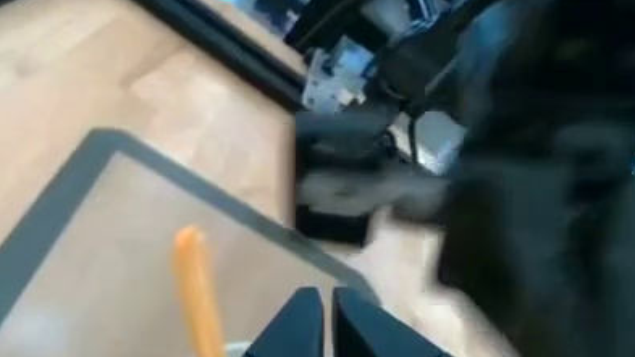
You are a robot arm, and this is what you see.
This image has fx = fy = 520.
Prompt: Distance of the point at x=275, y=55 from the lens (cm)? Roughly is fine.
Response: 71 cm.

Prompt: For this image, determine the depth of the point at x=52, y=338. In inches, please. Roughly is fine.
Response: 11 in.

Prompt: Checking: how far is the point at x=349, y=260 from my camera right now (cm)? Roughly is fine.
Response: 50 cm.

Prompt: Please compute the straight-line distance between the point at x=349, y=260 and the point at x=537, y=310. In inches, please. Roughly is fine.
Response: 14 in.

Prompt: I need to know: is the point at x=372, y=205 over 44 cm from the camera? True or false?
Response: False.

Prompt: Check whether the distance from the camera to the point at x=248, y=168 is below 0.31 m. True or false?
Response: False.

